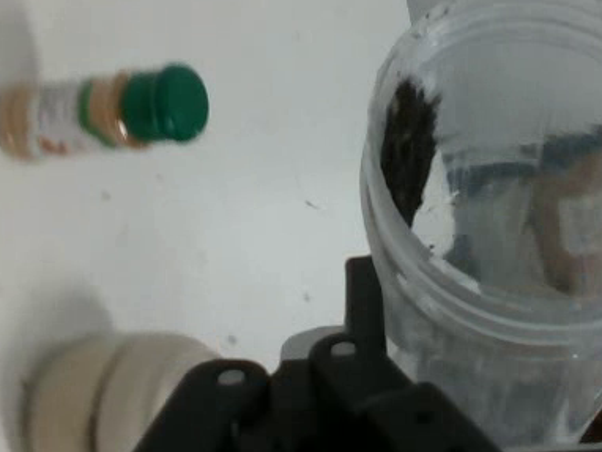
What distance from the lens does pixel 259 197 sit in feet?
2.165

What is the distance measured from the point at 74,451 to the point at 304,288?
0.941 ft

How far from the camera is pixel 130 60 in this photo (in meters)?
0.551

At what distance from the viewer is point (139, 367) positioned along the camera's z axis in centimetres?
44.4

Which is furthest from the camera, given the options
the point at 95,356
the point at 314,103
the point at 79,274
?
the point at 314,103

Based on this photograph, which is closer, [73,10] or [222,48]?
[73,10]

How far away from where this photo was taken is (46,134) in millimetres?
453

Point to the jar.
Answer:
(542, 232)

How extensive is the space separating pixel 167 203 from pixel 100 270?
69mm

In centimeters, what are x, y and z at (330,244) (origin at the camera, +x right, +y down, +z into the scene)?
(2.3, 1.5, 74.4)

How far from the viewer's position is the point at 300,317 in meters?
0.699

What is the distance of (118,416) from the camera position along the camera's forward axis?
43.4 centimetres

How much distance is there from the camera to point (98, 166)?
52.5 cm

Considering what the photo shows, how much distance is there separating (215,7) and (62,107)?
8.14 inches

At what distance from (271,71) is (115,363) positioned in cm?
29.6

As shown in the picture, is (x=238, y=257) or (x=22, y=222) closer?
(x=22, y=222)

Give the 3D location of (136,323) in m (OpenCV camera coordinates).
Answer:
(-0.092, 0.055, 0.547)

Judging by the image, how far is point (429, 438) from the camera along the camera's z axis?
0.112 m
